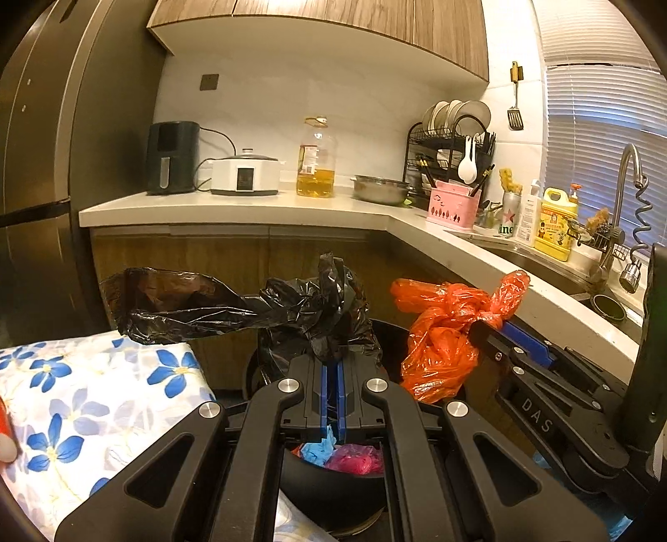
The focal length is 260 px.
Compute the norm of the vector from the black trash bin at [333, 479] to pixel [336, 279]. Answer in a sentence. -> Pixel [336, 279] lies at a distance from the black trash bin at [333, 479] of about 14.2 centimetres.
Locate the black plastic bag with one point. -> [234, 306]
